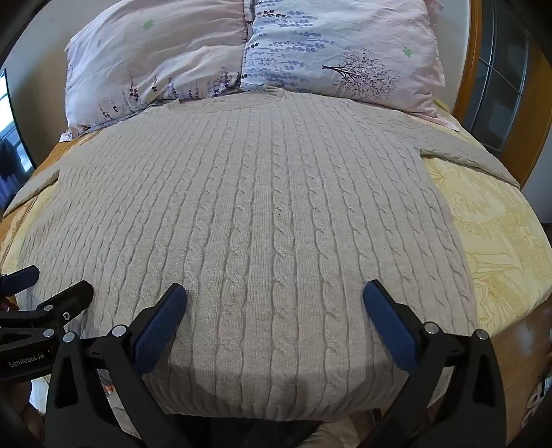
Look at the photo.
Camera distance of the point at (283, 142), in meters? Somewhere near 0.216 meters.
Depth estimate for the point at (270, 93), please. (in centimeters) Its depth is about 32.4 centimeters.
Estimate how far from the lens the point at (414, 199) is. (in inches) It's about 6.1 inches away.
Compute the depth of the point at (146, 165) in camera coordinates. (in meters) 0.198 meters or so.
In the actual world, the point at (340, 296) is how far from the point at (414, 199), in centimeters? 11.4 centimeters
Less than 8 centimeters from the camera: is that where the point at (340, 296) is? no
